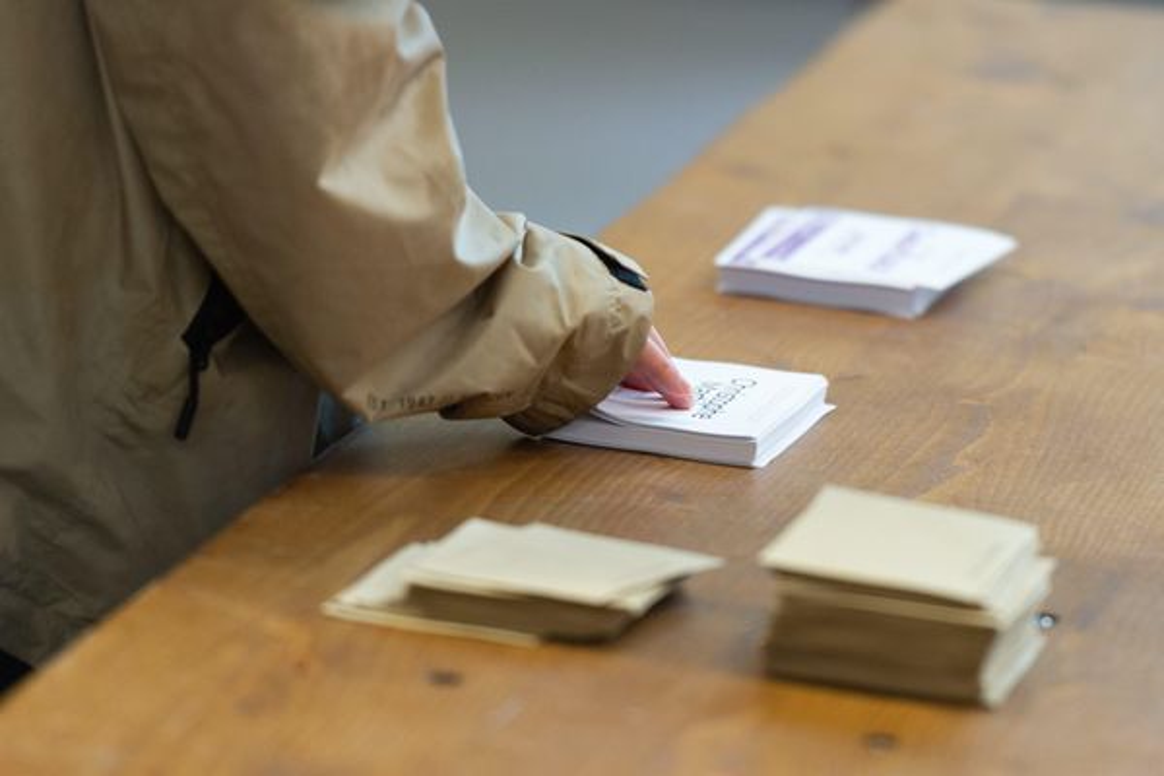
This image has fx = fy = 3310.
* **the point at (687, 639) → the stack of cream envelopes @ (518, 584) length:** 0.08 meters.
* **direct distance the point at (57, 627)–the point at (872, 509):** 0.43 meters.
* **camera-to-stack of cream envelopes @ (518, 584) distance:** 1.40 meters.
